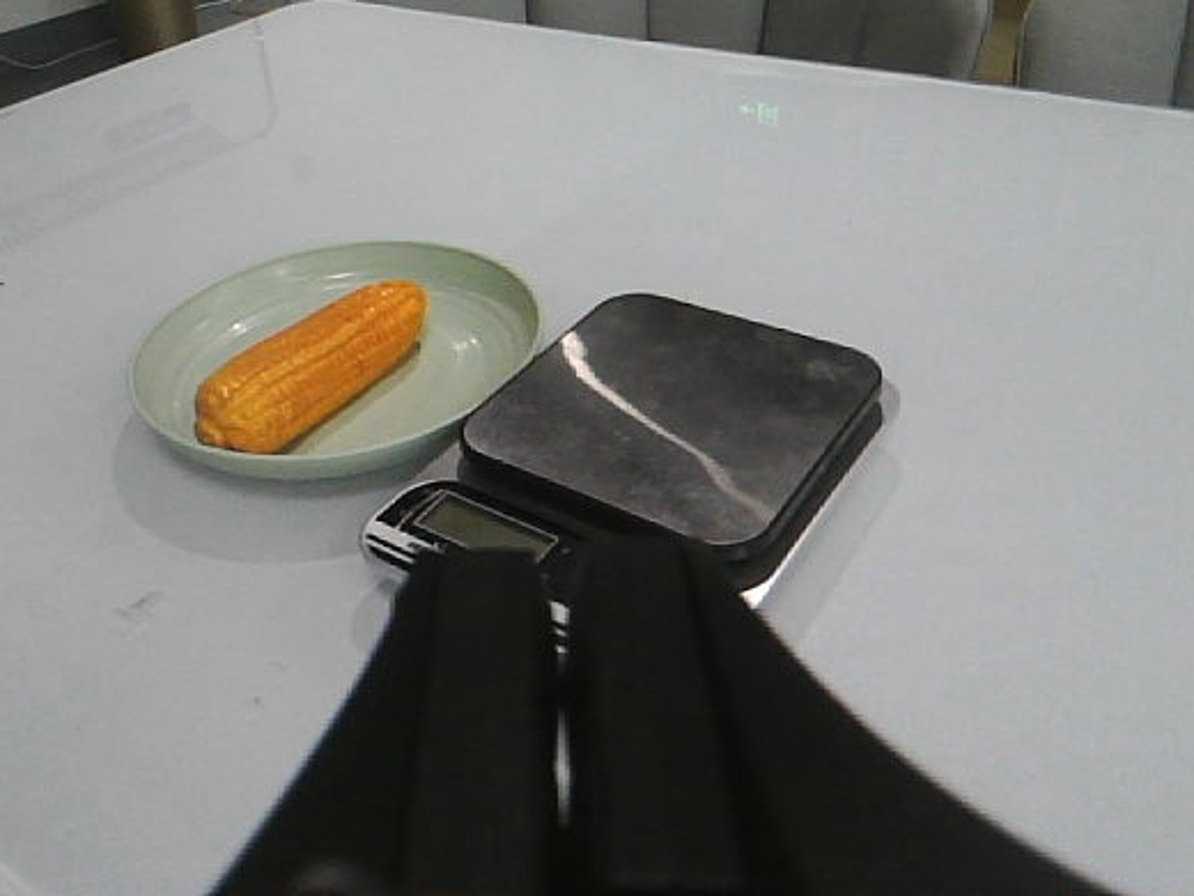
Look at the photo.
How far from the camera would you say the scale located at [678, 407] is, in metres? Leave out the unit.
0.459

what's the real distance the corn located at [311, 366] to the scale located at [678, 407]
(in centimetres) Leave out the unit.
16.6

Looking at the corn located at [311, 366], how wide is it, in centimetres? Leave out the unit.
4.4

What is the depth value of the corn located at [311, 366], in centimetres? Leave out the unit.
50.6

